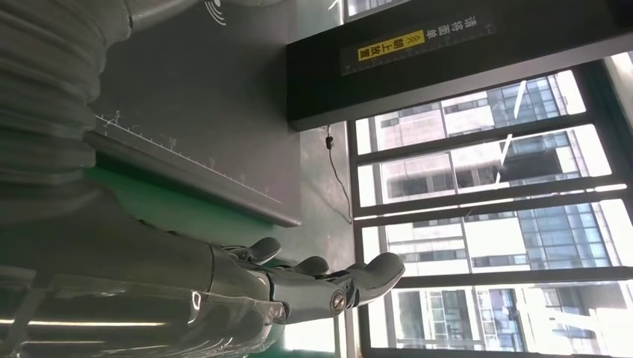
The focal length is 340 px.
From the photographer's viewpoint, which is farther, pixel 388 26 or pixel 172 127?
pixel 388 26

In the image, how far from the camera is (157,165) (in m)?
0.275

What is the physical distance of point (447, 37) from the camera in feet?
1.418

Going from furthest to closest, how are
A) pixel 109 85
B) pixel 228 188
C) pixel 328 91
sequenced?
pixel 328 91 → pixel 228 188 → pixel 109 85

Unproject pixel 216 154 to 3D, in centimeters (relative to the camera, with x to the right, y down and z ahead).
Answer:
(-10.1, -2.5, 34.2)

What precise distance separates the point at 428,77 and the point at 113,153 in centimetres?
36.7

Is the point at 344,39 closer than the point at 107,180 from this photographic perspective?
No

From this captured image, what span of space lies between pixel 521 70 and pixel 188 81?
0.382m

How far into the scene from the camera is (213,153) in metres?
0.339

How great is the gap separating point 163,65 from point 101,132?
0.304 feet

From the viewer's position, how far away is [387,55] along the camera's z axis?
464mm

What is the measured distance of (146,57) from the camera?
0.904 feet

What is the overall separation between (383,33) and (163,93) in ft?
1.063

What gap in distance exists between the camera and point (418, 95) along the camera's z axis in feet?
1.461

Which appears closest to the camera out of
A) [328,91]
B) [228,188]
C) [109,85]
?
[109,85]

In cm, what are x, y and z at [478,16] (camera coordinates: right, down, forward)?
(20.8, -20.6, 41.9)

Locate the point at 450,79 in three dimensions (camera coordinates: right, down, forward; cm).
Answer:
(17.1, -12.5, 42.0)

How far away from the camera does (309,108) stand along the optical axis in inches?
19.62

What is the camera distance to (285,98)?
0.516 metres

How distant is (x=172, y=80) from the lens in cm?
29.9

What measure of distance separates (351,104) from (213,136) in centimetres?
21.2

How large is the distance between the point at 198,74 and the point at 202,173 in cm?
10.0

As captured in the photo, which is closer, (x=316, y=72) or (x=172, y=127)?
(x=172, y=127)
